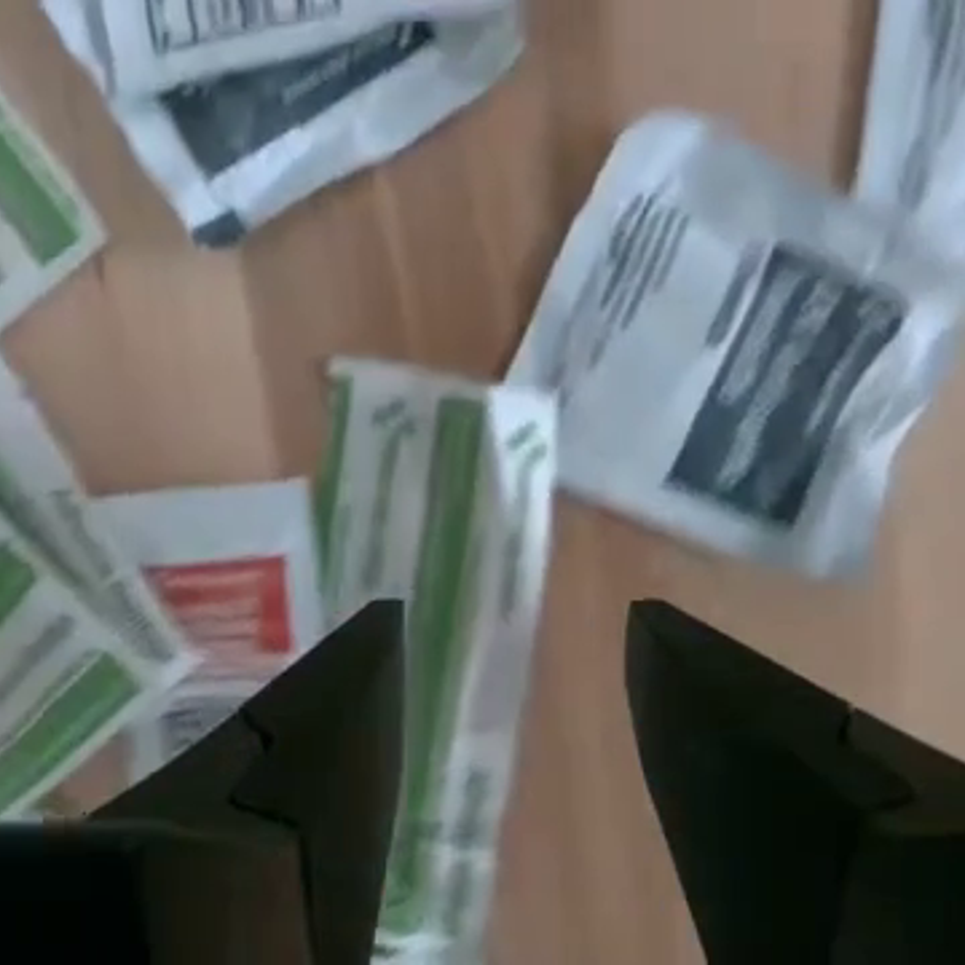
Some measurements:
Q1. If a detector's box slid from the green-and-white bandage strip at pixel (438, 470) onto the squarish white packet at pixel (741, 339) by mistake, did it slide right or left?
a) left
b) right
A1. b) right

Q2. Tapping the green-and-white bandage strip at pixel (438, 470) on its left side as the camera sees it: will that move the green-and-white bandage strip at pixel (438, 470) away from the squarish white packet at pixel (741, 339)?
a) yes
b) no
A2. b) no

